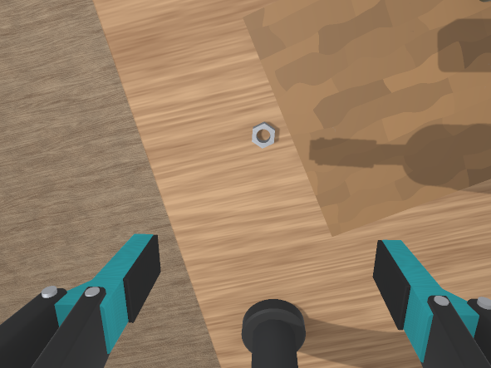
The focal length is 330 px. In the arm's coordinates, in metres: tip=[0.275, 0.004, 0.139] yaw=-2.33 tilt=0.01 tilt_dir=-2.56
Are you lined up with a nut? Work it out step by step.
Nut: pixel (266, 142)
Where the gripper would land: (266, 145)
Error right in the picture ≈ -0.001 m
Error up in the picture ≈ 0.004 m
Picture right, in the arm's axes = (cos(yaw), sin(yaw)) = (cos(-2.33), sin(-2.33)) = (-0.688, -0.725)
Picture up, in the arm's axes = (-sin(yaw), cos(yaw)) = (0.725, -0.688)
Move = error right × picture right + error up × picture up = -0.001 × (-0.688, -0.725) + 0.004 × (0.725, -0.688) = (0.004, -0.002) m
New position = tip + move = (0.275, 0.004) + (0.004, -0.002) = (0.279, 0.002) m
Length of the move = √(0.004² + (-0.002)²) = 0.004 m
Lined up (within 0.02 m)? 0.004 < 0.02, so yes
